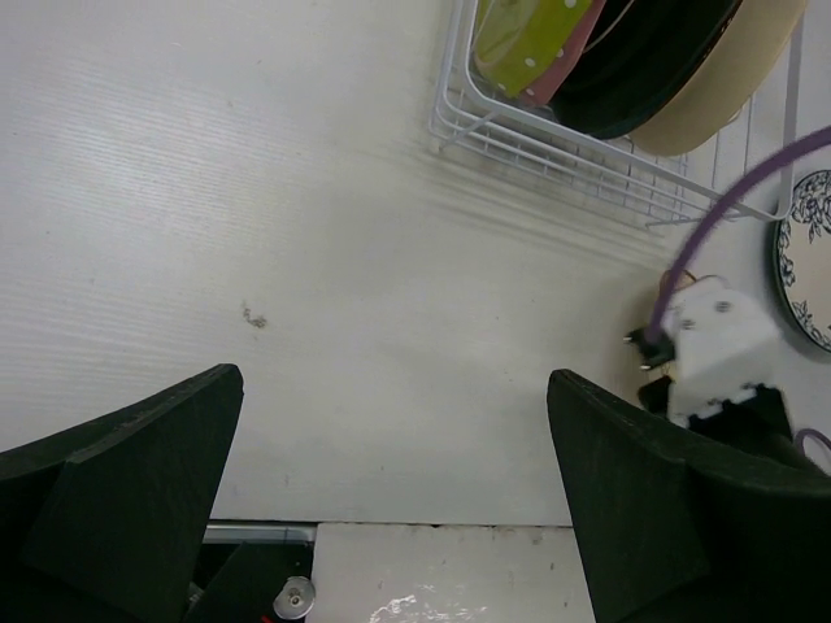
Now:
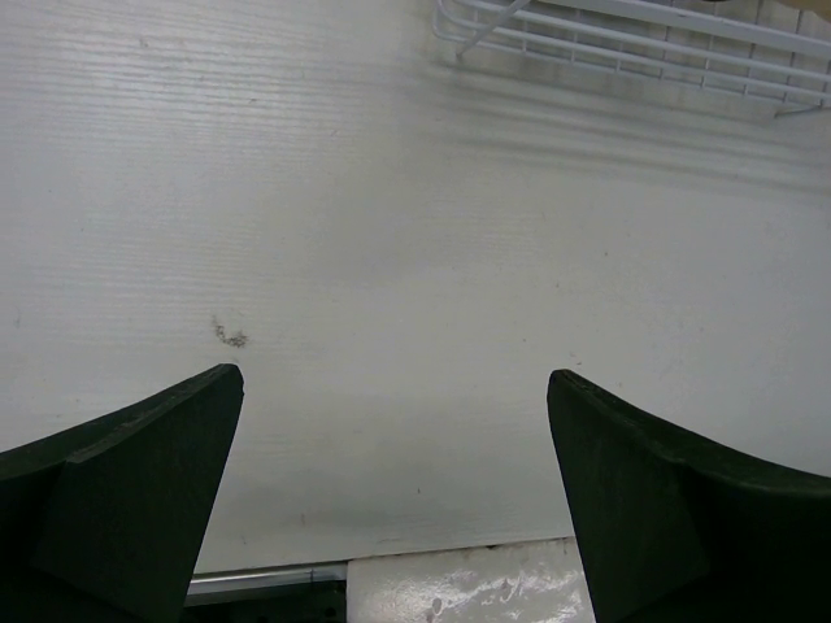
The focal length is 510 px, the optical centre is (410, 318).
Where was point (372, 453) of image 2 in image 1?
[349, 429]
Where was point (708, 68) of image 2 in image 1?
[602, 185]
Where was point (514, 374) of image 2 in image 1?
[463, 380]
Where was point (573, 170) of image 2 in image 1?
[512, 237]
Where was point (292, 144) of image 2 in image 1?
[321, 187]
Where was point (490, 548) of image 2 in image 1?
[434, 527]
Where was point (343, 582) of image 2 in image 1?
[312, 542]
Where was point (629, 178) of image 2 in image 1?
[549, 249]
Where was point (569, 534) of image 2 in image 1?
[498, 521]
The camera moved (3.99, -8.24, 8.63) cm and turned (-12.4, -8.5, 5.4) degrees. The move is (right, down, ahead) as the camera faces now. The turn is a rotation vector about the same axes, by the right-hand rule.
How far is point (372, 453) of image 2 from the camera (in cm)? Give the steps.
Same point in image 1: (349, 429)
Lens distortion: small
Without the rotation = (349, 429) rotated by (12.4, 8.5, -5.4) degrees = (431, 318)
Shift in y = 318 - 453 = -135 px
Pixels from centre = 318 - 318 = 0 px
Depth = (focal length * move down - pixels from centre * move ahead) / shift = (510 * (-8.24) - 0 * 8.63) / (-135) = (-4202.4 - 0) / (-135) = -4202.4 / (-135) = 31.1 cm
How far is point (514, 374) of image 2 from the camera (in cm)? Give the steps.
Same point in image 1: (463, 380)
Lens distortion: small
Without the rotation = (463, 380) rotated by (12.4, 8.5, -5.4) degrees = (542, 260)
Shift in y = 260 - 374 = -114 px
Pixels from centre = 260 - 318 = -58 px
Depth = (focal length * move down - pixels from centre * move ahead) / shift = (510 * (-8.24) - (-58) * 8.63) / (-114) = (-4202.4 - (-500.54)) / (-114) = -3701.86 / (-114) = 32.5 cm
